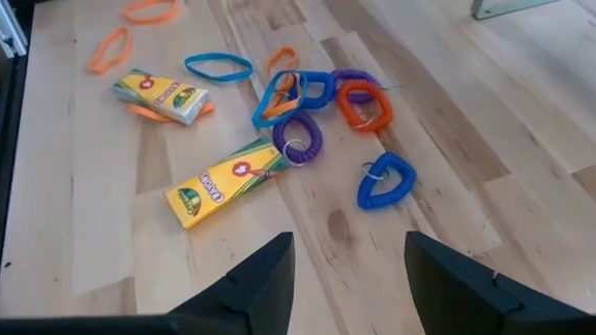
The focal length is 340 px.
how far sideways is the yellow crayon box located at 199,196 from the tool tip
Left 11.1 cm
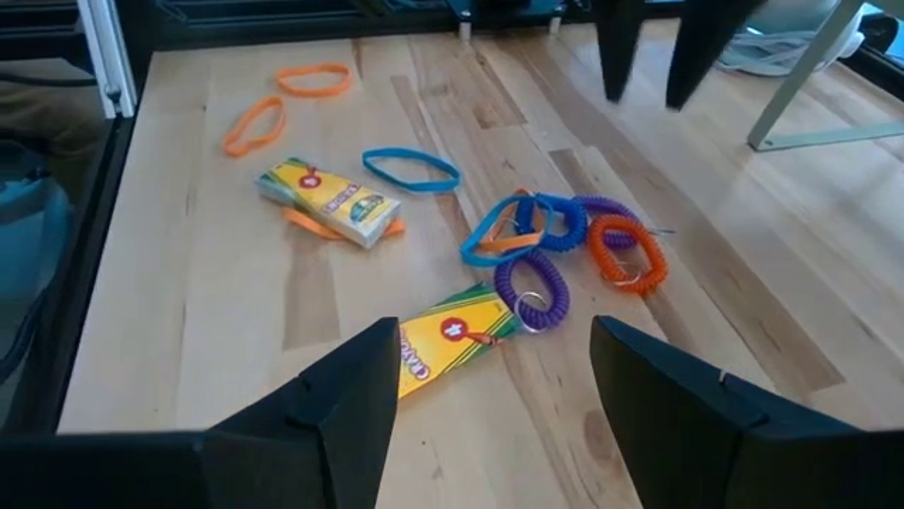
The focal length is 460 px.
how far sideways is the purple coil located at 541,320 from the tool tip
Right 3.5 cm
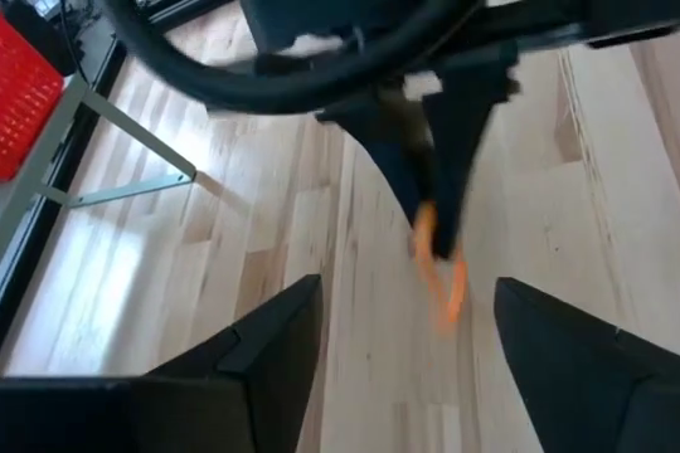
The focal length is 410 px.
how far sideways is the red basket located at 13,82 from the tool tip
Left 25.7 cm
